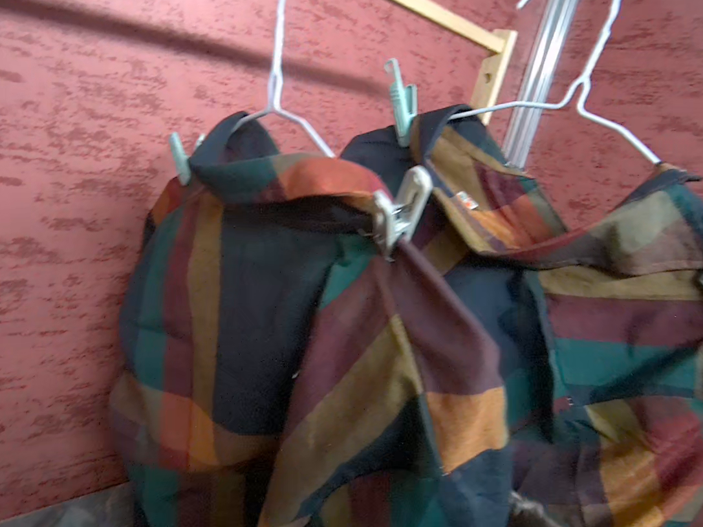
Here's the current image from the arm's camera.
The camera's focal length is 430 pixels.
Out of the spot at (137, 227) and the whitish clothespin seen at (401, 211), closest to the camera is the whitish clothespin seen at (401, 211).
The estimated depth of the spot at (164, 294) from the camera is 34.7 cm.
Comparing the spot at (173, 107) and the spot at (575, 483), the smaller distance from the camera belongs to the spot at (575, 483).
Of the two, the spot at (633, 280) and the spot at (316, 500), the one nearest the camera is the spot at (316, 500).
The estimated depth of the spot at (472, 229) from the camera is 38.6 cm.
